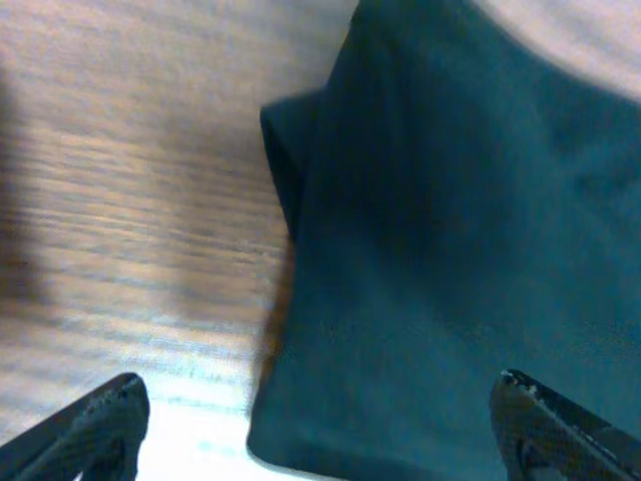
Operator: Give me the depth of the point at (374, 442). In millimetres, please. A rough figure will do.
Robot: It's 181 millimeters away.
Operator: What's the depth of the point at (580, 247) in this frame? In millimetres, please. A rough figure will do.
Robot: Estimated at 203 millimeters.
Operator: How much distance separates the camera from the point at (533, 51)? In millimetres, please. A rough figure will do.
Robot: Roughly 207 millimeters.
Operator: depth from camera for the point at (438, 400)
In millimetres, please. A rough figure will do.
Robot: Its depth is about 185 millimeters.
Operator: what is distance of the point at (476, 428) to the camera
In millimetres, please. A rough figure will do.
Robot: That's 187 millimeters.
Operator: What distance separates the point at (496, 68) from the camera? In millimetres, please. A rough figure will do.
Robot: Close to 203 millimeters.
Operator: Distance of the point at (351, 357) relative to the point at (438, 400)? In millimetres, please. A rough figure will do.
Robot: I get 42 millimeters.
